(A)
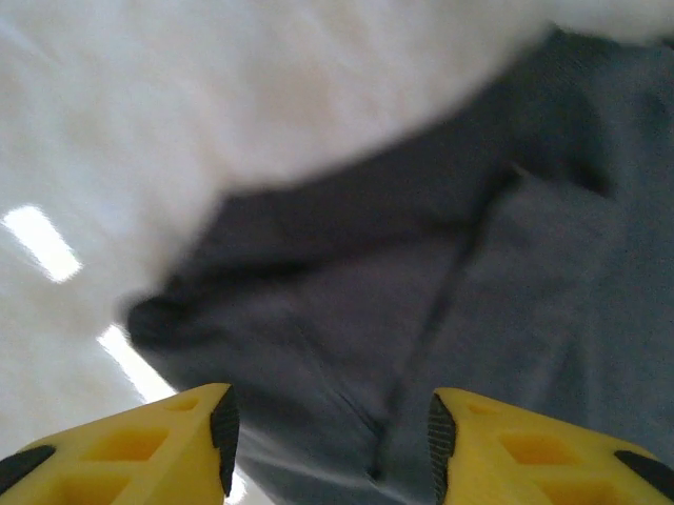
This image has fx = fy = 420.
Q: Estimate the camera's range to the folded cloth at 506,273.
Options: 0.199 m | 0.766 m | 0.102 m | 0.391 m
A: 0.199 m
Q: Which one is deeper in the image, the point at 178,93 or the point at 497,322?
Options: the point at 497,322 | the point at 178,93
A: the point at 497,322
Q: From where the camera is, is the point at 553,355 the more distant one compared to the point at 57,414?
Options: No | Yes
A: Yes
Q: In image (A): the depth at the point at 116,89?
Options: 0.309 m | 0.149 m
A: 0.149 m
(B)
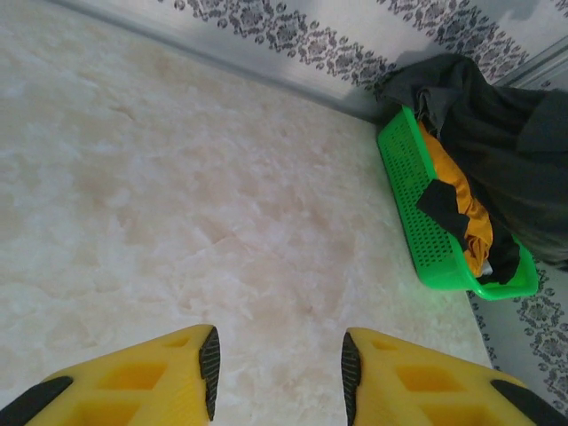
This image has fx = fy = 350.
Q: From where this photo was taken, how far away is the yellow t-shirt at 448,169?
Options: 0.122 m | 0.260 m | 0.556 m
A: 0.556 m
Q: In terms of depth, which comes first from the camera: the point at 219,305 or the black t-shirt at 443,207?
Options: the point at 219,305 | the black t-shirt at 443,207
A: the point at 219,305
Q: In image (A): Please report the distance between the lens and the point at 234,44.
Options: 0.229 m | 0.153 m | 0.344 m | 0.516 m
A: 0.153 m
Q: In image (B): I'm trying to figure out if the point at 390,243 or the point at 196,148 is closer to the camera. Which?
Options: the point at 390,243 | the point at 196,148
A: the point at 196,148
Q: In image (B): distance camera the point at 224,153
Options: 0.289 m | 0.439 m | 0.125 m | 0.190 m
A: 0.439 m
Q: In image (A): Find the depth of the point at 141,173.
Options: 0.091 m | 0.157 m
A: 0.157 m
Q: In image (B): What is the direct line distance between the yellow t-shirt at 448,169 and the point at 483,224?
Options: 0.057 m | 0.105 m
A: 0.105 m
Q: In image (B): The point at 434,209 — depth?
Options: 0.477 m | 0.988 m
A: 0.477 m
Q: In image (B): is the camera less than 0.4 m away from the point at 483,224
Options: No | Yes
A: No
